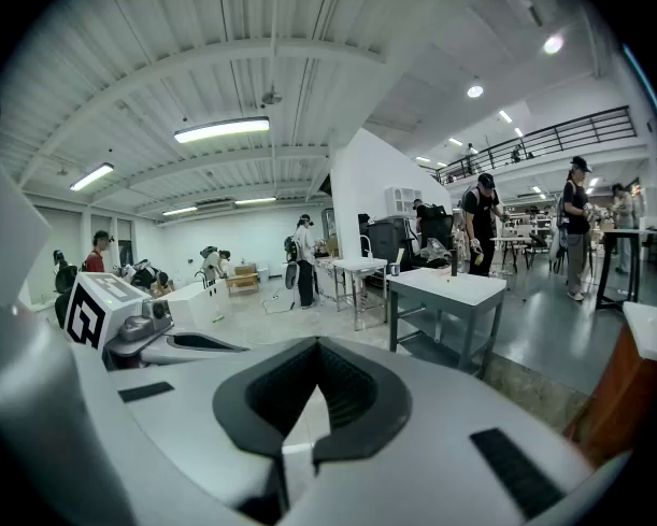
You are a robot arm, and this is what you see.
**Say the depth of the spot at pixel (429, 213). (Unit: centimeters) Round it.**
215 centimeters

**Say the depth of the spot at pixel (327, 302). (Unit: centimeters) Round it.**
284 centimeters

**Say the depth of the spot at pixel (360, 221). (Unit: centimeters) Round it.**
285 centimeters

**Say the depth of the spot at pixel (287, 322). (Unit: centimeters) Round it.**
230 centimeters

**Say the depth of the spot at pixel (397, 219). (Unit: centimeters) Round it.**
216 centimeters

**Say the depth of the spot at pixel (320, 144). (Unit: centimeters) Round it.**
259 centimeters

